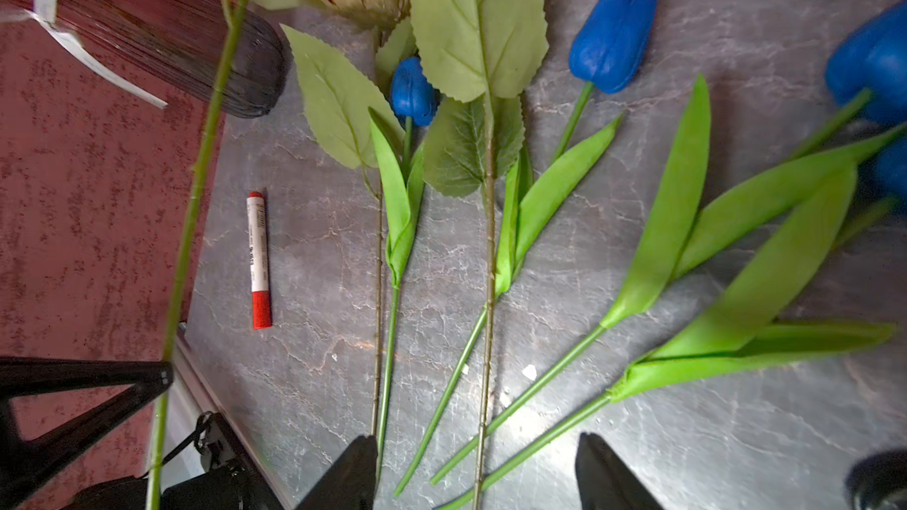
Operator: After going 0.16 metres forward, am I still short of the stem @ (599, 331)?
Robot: No
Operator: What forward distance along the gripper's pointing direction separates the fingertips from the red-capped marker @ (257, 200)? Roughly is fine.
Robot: 30 centimetres
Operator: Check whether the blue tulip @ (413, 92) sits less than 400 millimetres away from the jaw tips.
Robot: Yes
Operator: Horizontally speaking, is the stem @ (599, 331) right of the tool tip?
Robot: Yes
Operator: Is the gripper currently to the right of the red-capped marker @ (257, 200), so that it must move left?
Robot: Yes
